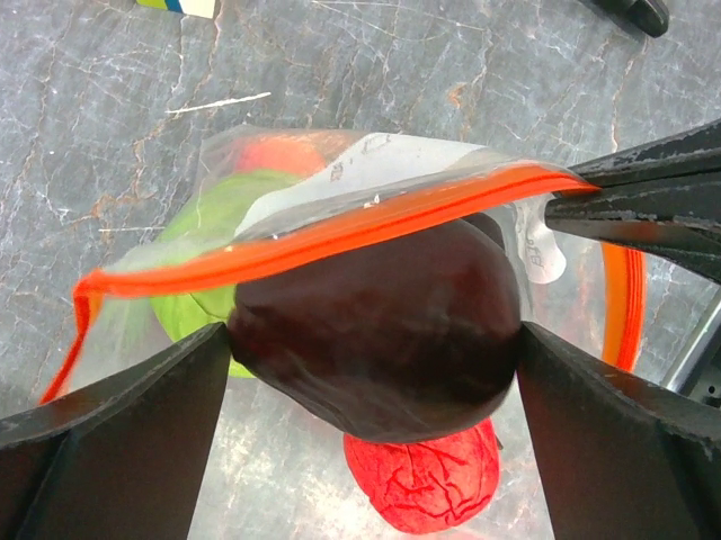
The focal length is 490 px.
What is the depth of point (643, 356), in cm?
37.9
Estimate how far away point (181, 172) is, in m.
0.322
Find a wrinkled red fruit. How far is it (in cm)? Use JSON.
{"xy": [428, 480], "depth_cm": 18.8}
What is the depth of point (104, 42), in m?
0.315
